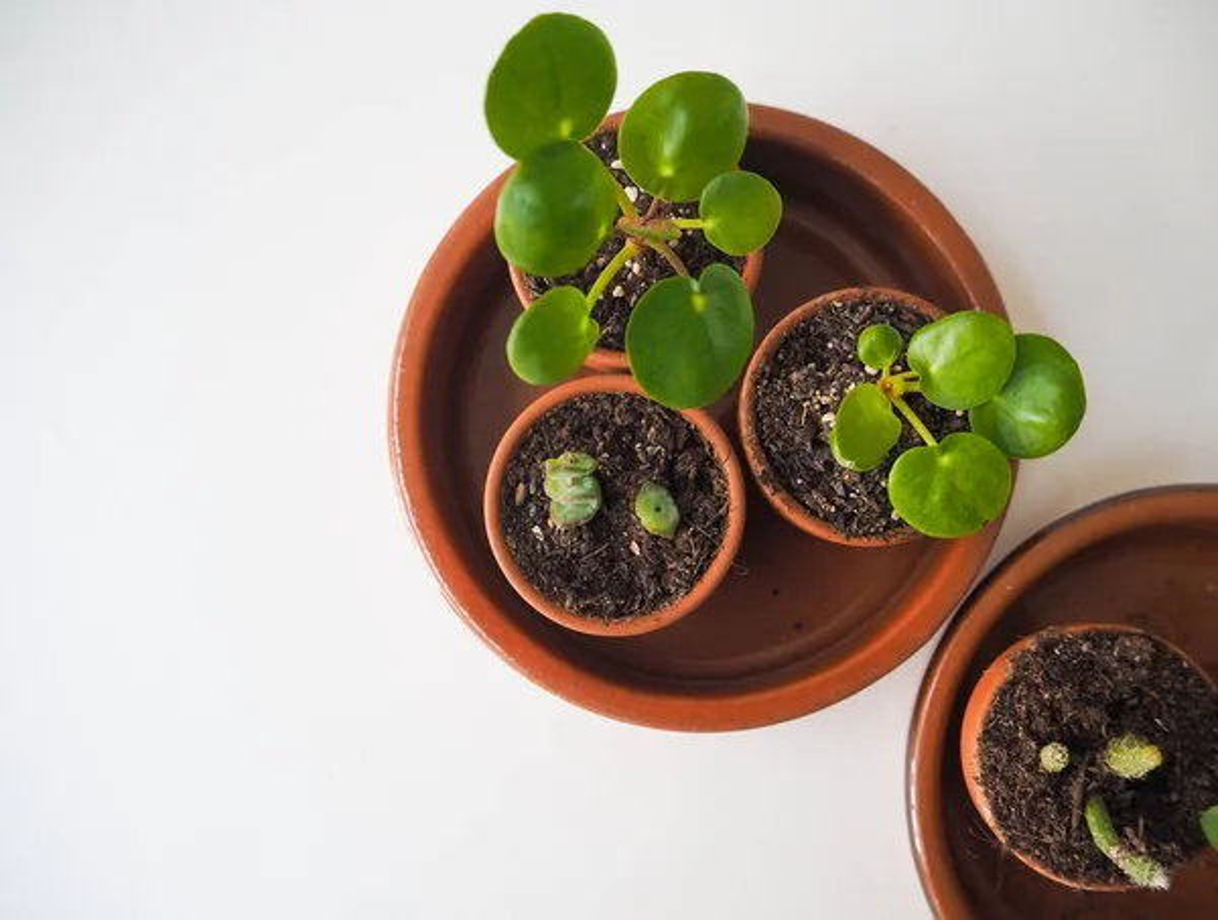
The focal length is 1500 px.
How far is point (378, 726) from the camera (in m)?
0.451
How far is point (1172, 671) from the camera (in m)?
0.393
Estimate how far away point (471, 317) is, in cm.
43.2
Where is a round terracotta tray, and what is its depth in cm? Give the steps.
Location: (778, 575)
Edge pixels: (522, 673), (918, 185)
Span in pixels = sqrt((918 - 522)^2 + (673 - 185)^2) = 628 px
Real span: about 17.5 cm
Depth = focal length * real span / span in pixels = 1500 * 17.5 / 628 = 41.8 cm
